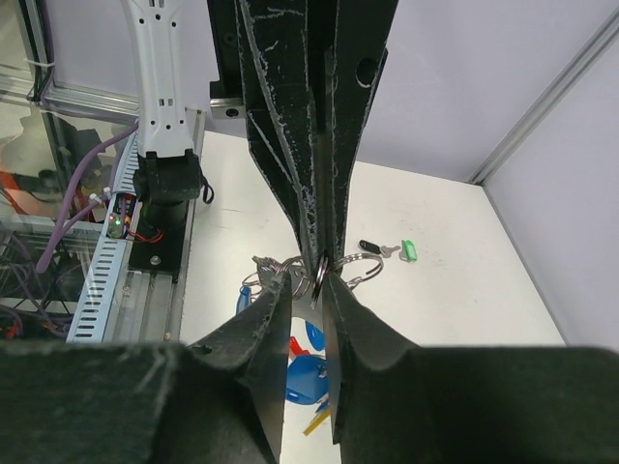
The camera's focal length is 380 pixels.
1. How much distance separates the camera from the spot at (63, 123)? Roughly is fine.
About 71 centimetres.
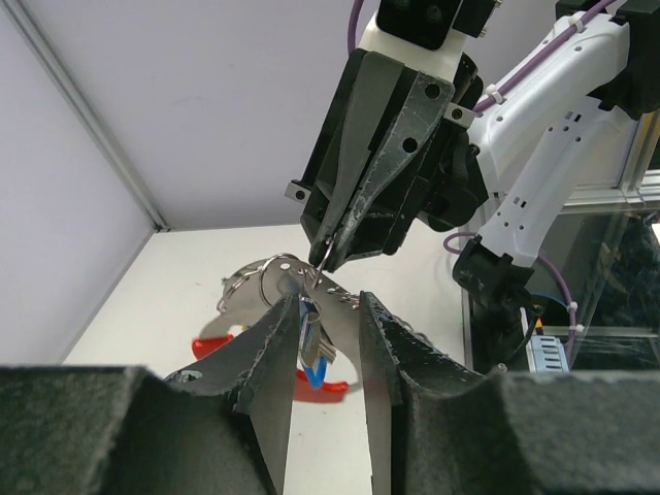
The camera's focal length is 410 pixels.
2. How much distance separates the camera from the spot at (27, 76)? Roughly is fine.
About 73 centimetres.
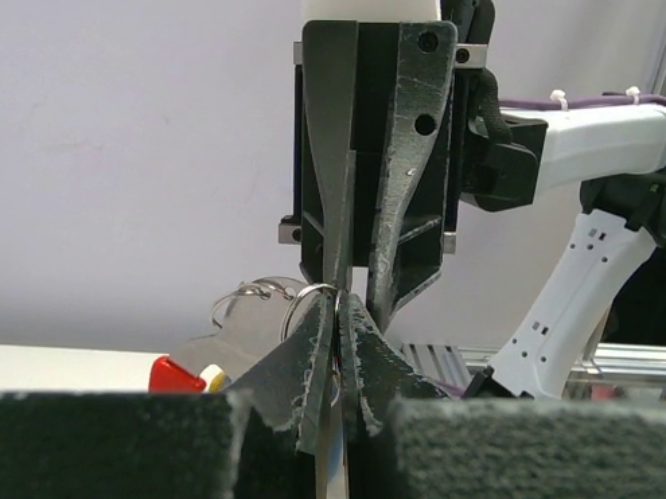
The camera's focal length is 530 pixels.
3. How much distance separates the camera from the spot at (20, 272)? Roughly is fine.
About 77 centimetres.
